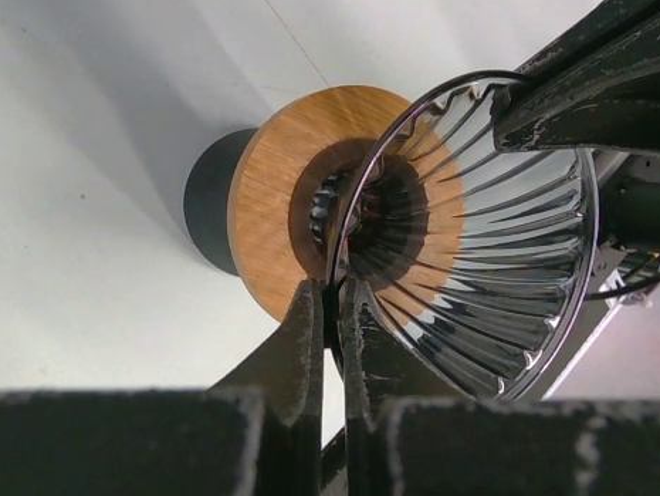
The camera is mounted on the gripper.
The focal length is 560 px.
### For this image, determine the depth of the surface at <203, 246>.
approx. 32.3 cm

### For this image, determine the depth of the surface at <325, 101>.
approx. 20.0 cm

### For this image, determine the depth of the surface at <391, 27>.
approx. 36.7 cm

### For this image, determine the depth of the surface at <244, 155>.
approx. 19.5 cm

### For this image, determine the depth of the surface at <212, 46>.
approx. 31.5 cm

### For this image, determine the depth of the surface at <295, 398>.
approx. 7.6 cm

